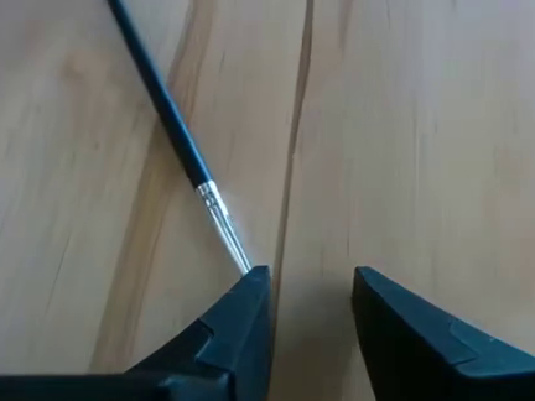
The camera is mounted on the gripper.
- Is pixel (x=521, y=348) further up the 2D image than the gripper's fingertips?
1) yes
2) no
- 2) no
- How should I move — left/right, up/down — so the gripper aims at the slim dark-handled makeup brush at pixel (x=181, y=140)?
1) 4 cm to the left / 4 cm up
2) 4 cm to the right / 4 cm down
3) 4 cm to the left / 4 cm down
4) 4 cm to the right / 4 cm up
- 1) 4 cm to the left / 4 cm up
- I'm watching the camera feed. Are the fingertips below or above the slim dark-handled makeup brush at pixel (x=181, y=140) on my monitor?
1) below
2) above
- 1) below
